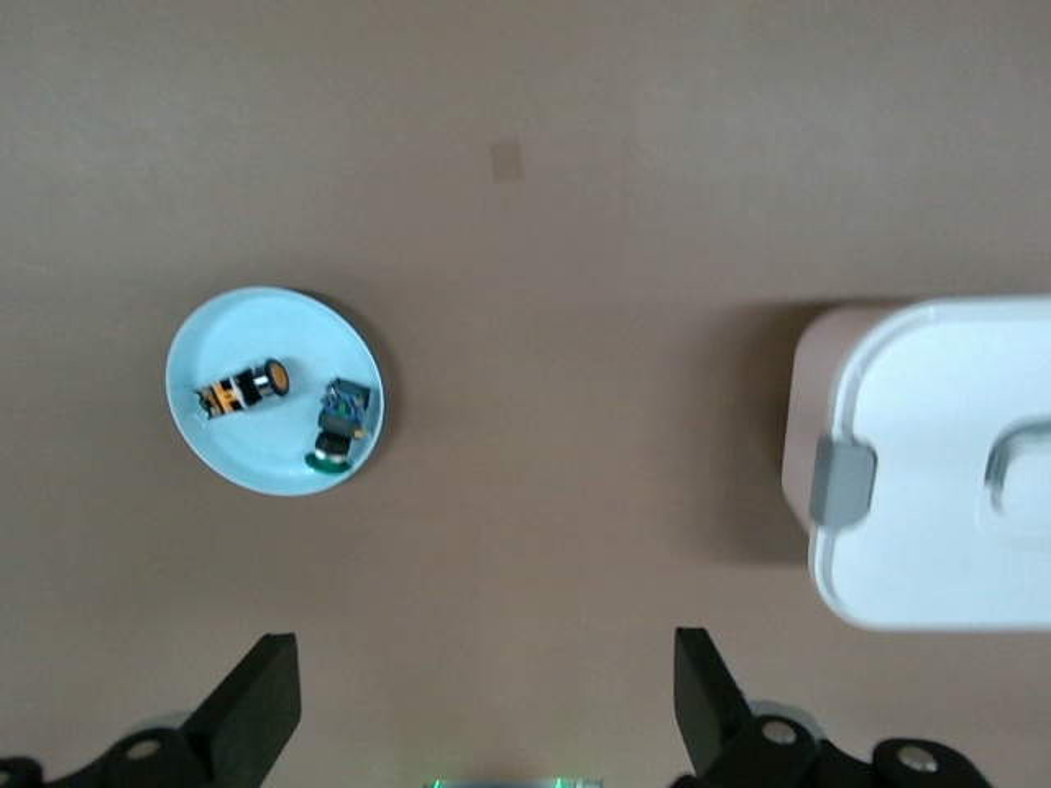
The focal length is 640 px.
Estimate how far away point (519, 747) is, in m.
0.683
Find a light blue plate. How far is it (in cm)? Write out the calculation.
Pixel: (257, 447)
Opposite edges: (168, 391), (383, 391)
Size in the image = 383 - 168 = 215 px
Physical size ≈ 18.6 cm
Depth = focal length · physical size / size in the image = 640 · 18.6 / 215 = 55.4 cm
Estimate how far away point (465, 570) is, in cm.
61.7
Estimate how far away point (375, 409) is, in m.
0.557
